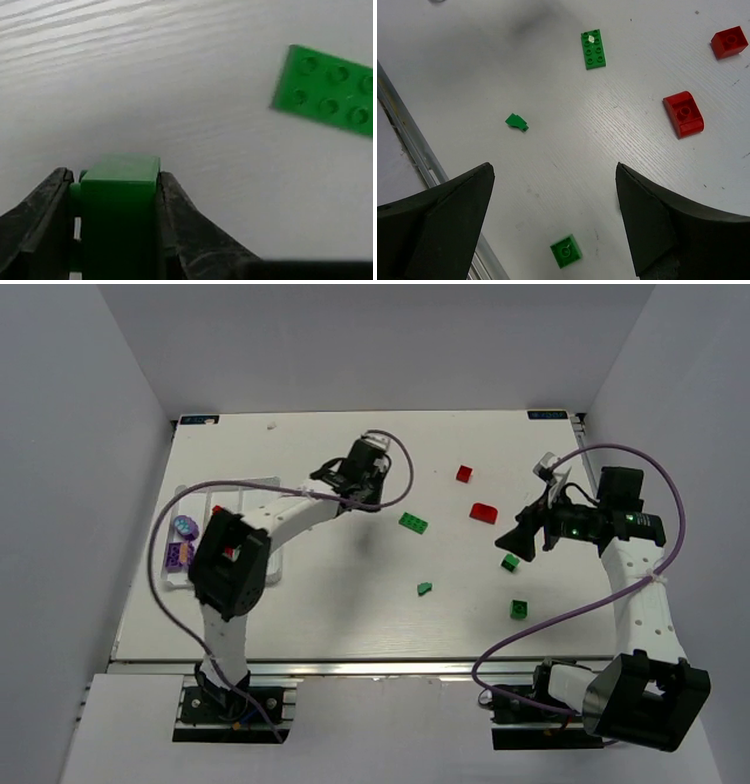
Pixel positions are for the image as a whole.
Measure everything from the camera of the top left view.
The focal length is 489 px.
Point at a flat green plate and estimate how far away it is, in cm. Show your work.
Pixel: (346, 92)
Edge pixels: (333, 126), (352, 62)
Size in the image = sqrt((352 - 333)**2 + (126 - 62)**2) = 67 px
Actual size ~ 3.0 cm
Distance = focal length * actual size / size in the image = 489 * 3.0 / 67 = 21.9 cm
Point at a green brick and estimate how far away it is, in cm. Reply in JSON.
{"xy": [119, 222], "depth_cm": 12.5}
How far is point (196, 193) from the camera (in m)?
0.234
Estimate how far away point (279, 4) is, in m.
0.223
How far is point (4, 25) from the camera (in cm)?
21.9
